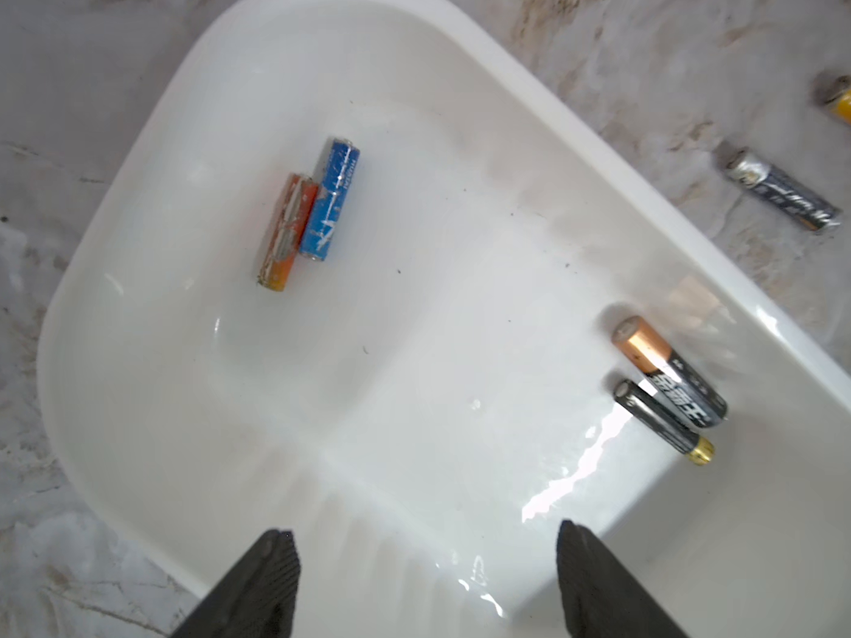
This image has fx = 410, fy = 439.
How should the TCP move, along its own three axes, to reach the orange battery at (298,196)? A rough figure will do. 49 mm left, 56 mm up and 96 mm forward in the hand's frame.
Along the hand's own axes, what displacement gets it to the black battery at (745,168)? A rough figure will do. Looks like 112 mm right, 66 mm up and 89 mm forward.
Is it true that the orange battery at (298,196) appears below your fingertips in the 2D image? No.
